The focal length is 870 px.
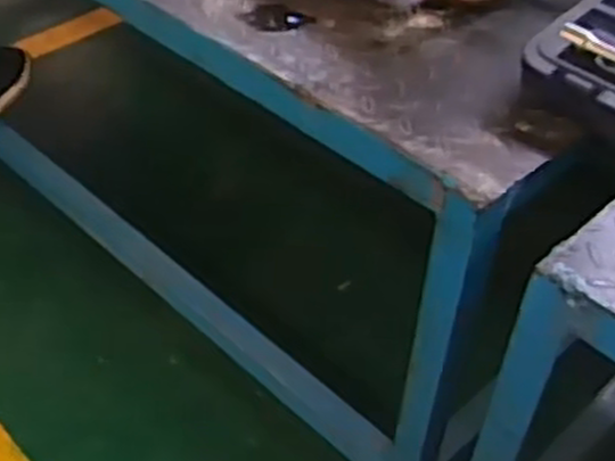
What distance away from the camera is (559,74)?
70.7 centimetres

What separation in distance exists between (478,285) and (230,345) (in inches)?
21.13

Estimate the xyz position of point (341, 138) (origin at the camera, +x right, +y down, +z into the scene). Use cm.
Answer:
(2.8, -7.7, 75.4)

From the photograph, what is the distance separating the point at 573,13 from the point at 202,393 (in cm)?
81.3

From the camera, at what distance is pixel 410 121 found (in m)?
0.73

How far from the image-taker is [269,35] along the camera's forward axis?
832 mm

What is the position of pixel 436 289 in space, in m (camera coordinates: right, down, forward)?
(0.110, 0.051, 0.743)

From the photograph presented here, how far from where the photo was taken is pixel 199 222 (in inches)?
70.21

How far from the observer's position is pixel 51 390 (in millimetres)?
1382

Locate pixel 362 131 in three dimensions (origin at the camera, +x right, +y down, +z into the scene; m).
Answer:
(0.046, -0.080, 0.734)

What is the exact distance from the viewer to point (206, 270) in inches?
70.60

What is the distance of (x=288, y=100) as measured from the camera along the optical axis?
785mm

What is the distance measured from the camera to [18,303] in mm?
1505

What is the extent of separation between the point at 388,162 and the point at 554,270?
177 millimetres

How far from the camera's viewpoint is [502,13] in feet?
2.88

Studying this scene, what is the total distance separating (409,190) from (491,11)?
0.918ft
